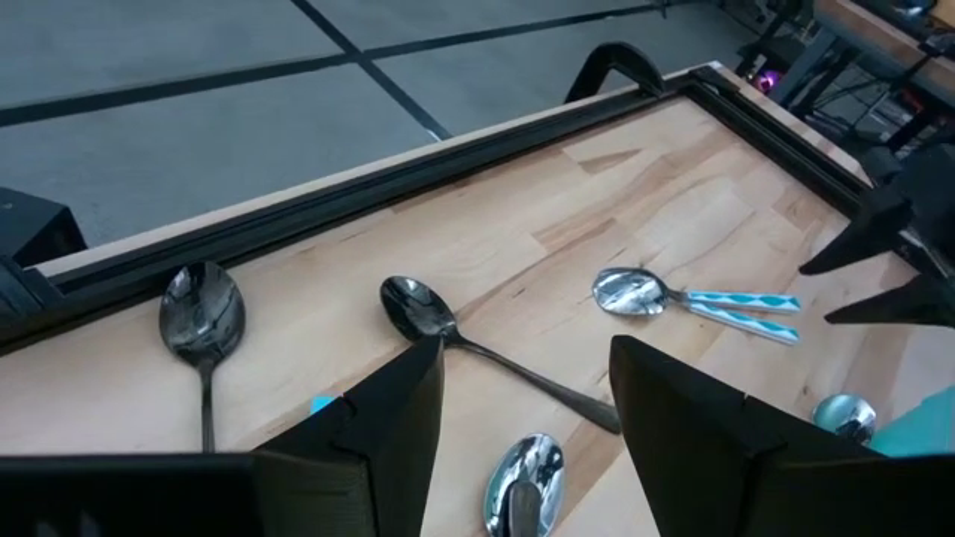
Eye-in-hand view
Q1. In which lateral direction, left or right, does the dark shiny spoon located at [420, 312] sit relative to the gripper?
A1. Left, as far as I can tell.

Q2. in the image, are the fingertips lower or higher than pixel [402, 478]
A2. In the image, the fingertips appear higher than pixel [402, 478].

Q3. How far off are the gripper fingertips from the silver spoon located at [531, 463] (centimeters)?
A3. About 15.8 cm.

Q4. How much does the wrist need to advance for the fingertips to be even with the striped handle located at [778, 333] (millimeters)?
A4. Looks like 260 mm.

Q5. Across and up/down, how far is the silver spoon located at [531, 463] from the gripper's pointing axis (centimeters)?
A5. The in-plane displacement from the gripper axis to the silver spoon located at [531, 463] amounts to 1.5 cm to the right and 12.0 cm down.

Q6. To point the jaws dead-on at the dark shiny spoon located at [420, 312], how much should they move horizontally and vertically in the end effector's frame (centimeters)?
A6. It's 4.7 cm to the left and 6.2 cm down in the gripper's frame.

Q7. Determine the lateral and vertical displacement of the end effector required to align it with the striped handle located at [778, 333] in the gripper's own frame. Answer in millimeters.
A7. To line the gripper up with the striped handle located at [778, 333] in its own frame, it should move 233 mm to the right and 127 mm down.

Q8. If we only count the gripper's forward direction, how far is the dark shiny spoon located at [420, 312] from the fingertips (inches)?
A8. Roughly 6.3 in ahead of the tips.

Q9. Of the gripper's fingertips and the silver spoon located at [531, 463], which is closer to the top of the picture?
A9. The gripper's fingertips are closer to the top edge than the silver spoon located at [531, 463].

